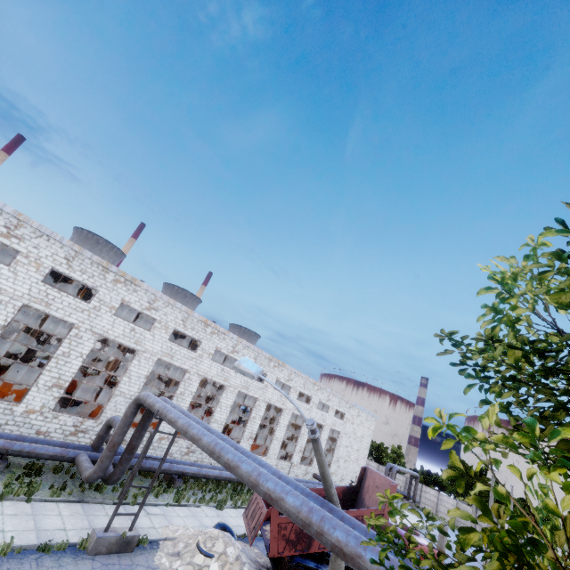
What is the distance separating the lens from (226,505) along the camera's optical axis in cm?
1941

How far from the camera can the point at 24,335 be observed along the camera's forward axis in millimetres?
30203

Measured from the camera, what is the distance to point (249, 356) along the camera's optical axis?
28.8m

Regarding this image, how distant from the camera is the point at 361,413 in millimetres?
44938

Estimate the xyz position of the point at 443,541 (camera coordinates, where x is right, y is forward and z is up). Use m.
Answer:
(8.68, 15.56, -13.98)

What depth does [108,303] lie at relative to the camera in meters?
19.7

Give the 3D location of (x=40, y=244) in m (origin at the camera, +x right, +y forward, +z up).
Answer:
(-14.72, 17.16, 2.44)

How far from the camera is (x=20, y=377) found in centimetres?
1922

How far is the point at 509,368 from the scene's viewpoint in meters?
2.82

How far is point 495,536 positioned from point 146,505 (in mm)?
19277

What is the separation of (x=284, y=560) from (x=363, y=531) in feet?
29.8

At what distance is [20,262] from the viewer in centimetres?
1650

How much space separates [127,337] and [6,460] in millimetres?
8761

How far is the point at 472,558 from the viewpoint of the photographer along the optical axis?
287cm

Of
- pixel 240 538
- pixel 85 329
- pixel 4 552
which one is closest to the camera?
pixel 4 552

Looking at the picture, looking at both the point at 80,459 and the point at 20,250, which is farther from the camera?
the point at 20,250

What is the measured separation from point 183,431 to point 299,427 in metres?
28.1

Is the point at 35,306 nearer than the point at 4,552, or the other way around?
the point at 4,552

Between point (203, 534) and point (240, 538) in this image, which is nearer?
point (203, 534)

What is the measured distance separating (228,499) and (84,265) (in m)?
18.9

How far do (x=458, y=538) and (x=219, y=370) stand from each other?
2570 centimetres

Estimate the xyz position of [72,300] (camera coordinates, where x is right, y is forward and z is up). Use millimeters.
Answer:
(-13637, 18297, -1001)

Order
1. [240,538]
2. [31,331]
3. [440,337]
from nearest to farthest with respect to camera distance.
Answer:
[440,337]
[240,538]
[31,331]
